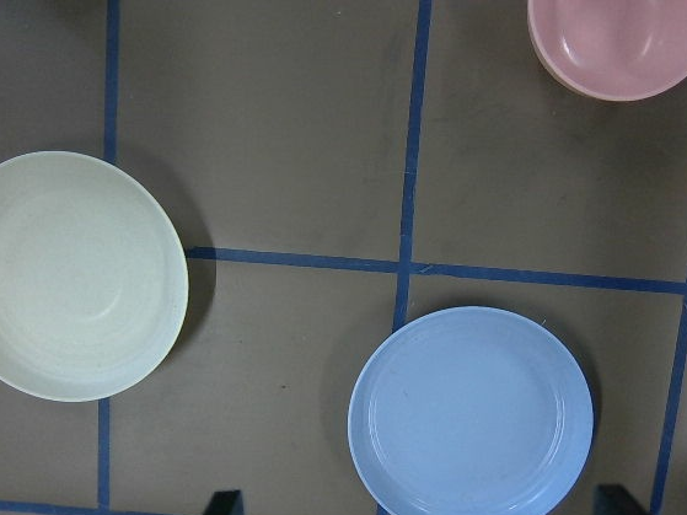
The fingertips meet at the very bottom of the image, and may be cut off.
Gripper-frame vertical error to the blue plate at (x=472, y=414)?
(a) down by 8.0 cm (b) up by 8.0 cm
a

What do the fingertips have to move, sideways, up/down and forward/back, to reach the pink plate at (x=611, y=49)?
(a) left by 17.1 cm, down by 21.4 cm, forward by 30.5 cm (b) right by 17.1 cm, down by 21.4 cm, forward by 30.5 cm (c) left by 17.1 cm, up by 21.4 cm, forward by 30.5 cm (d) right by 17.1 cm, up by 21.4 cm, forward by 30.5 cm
d

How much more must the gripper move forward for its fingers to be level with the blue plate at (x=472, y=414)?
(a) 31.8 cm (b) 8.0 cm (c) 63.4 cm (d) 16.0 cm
a

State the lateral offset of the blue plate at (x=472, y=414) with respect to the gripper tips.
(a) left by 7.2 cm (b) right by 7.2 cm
b

